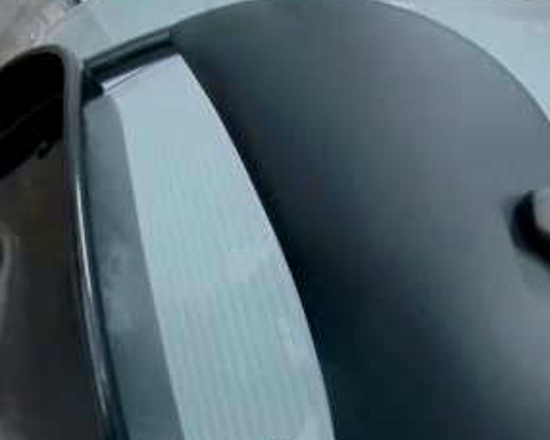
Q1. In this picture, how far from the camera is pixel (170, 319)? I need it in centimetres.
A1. 45.3 centimetres

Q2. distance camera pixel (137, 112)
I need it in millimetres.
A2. 703 millimetres

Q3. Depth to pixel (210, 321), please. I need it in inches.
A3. 17.4 inches

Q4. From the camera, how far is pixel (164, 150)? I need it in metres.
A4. 0.621 metres

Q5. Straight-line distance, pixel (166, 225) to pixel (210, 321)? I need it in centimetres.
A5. 21.1 centimetres

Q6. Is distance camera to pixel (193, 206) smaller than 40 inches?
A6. yes

